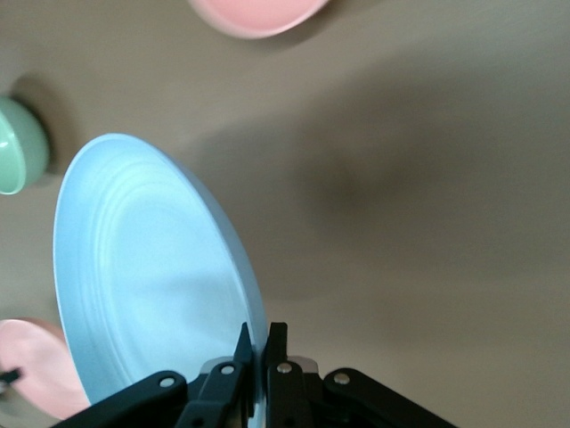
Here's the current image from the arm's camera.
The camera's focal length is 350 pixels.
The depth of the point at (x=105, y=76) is 15 in.
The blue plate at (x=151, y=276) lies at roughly 9 in from the camera.
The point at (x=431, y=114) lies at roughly 11 in from the camera.
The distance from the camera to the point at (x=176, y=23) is 13 in.
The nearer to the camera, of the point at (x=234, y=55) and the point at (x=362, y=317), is the point at (x=234, y=55).
